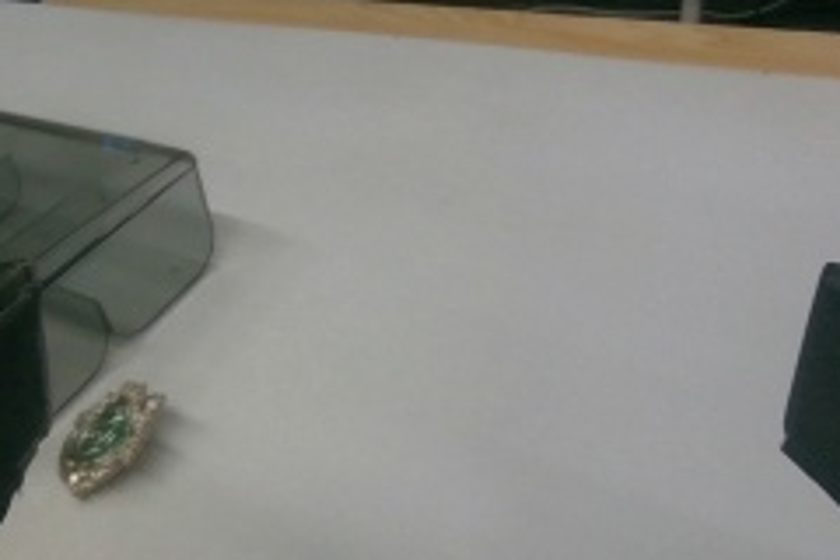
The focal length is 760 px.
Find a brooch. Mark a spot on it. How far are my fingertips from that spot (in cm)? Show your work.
Where the fingertips would meet: at (398, 292), depth ≈ 11.2 cm
Brooch: at (110, 442), depth ≈ 22.8 cm
Ahead = object depth - fingertip depth = 22.8 - 11.2 = 11.6 cm
Right of the fingertips ≈ -7.7 cm
Down from the fingertips ≈ 5.2 cm
Straight-line distance = sqrt(ahead^2 + right^2 + down^2) = sqrt(11.6^2 + (-7.7)^2 + 5.2^2) = 14.9 cm
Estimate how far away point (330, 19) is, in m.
0.548
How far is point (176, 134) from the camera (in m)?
0.401
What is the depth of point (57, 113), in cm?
44.4
